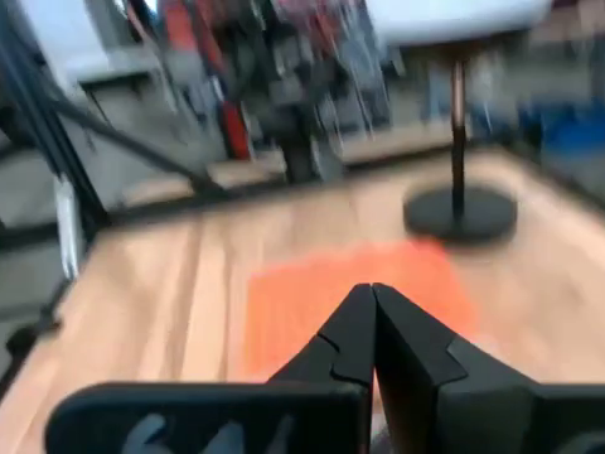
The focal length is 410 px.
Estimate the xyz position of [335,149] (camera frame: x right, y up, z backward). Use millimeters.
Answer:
(63, 145, -762)

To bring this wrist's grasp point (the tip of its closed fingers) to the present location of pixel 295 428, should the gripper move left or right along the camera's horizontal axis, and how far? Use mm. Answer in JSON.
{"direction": "left", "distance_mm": 19}

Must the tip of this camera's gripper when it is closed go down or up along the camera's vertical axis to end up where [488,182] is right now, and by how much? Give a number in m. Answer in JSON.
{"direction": "up", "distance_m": 0.091}

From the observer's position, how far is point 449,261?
48.4 centimetres

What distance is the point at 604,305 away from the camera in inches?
15.08

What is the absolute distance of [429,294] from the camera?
1.392ft

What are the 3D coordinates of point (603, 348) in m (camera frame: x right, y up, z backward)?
(0.268, -0.109, -0.343)

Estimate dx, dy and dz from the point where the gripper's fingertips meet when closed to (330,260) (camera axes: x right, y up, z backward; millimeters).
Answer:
(19, -24, -411)

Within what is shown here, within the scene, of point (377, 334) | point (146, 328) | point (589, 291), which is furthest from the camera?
point (146, 328)

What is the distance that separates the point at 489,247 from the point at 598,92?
3082mm

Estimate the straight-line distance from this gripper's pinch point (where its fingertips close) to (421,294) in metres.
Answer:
0.341

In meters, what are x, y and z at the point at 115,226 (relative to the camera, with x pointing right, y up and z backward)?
(-0.314, 0.001, -0.709)

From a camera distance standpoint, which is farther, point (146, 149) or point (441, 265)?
point (146, 149)

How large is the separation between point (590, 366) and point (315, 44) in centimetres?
46.8

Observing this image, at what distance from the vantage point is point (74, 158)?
2.129 feet

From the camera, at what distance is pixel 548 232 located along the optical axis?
499mm

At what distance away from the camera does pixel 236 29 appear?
0.513 meters

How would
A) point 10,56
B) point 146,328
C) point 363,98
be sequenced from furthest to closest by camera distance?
point 363,98 > point 10,56 > point 146,328

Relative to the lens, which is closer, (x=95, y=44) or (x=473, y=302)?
(x=473, y=302)

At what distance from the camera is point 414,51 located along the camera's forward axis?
42.9 centimetres

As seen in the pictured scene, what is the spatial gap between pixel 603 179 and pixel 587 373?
2.345 m

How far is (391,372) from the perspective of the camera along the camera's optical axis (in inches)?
3.22

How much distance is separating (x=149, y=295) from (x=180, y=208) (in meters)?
0.210

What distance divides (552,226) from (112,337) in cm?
55.5

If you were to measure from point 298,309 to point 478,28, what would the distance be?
334 millimetres

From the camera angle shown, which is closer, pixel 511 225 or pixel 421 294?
pixel 421 294

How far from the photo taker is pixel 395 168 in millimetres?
725
